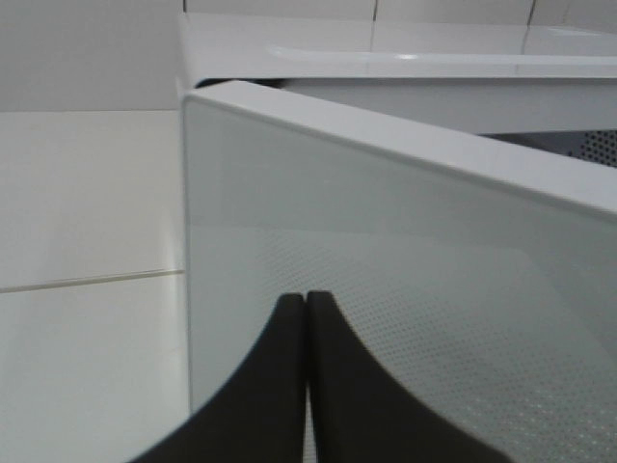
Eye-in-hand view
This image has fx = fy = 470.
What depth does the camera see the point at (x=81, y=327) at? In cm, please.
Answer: 38.9 cm
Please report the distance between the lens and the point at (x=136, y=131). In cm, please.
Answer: 77.9 cm
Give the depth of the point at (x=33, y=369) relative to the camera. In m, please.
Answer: 0.349 m
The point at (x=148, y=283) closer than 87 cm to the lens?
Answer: yes
